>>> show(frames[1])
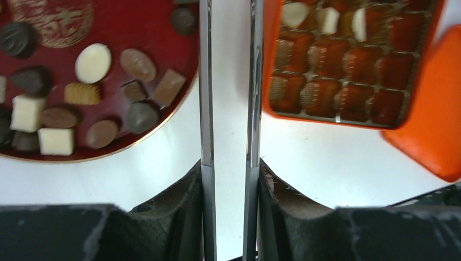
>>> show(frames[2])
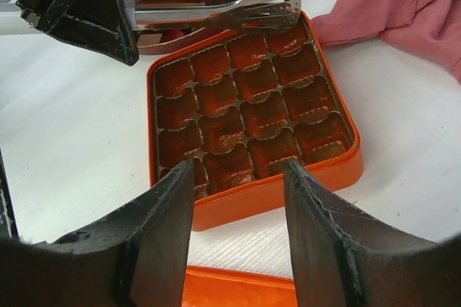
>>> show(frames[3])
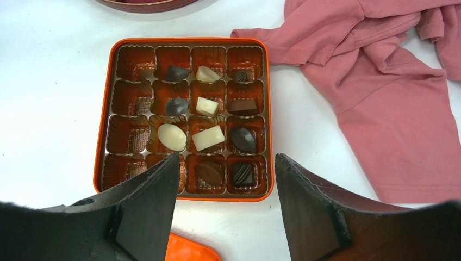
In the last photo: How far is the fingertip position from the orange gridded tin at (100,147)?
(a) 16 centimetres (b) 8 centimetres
a
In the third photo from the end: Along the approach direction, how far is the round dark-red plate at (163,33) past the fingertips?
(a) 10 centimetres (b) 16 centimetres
b
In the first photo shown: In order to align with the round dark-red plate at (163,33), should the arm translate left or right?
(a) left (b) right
a
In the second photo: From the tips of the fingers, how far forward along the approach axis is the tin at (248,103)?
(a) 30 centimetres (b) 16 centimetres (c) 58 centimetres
b
